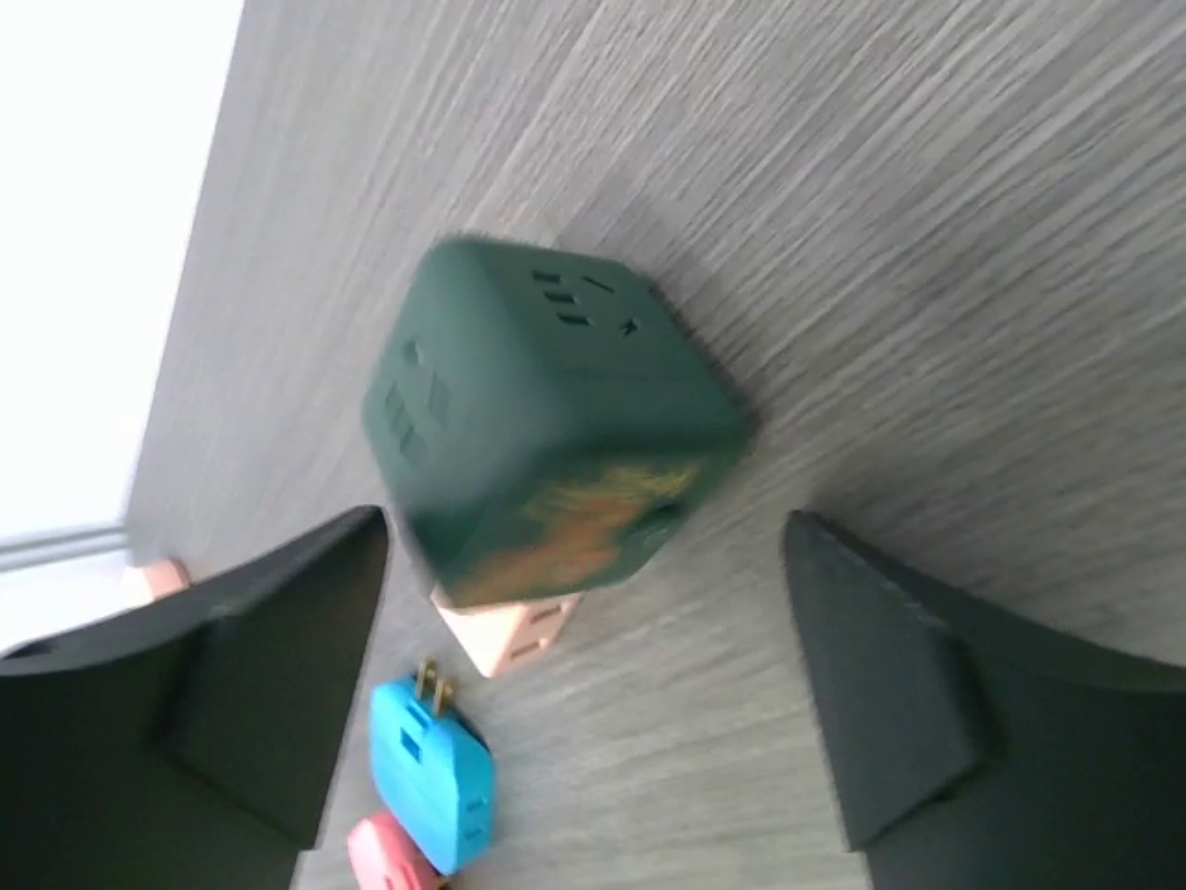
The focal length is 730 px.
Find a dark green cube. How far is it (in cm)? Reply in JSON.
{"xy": [549, 425], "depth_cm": 11.3}
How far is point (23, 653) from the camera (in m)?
0.07
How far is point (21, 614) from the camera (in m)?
0.73
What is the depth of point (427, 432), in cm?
13.3
